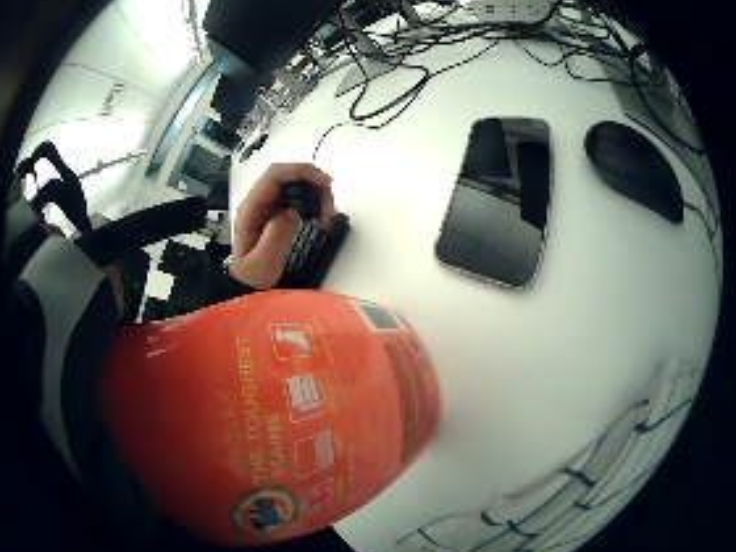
**Taking depth into account, what's the distance between the point at (429, 101) and the point at (387, 219)?
a: 372 millimeters b: 759 millimeters c: 89 millimeters d: 182 millimeters**
d

**How far from the camera would you say the point at (411, 245) is?
a: 163 millimeters b: 57 millimeters c: 115 millimeters d: 81 millimeters**
a

**How do the point at (387, 219) and the point at (503, 350) compare, which is closer to the camera?
a: the point at (503, 350) b: the point at (387, 219)**
a

**Less than 80 millimeters from the camera: is that where the point at (429, 101) is?
a: No b: Yes**
a

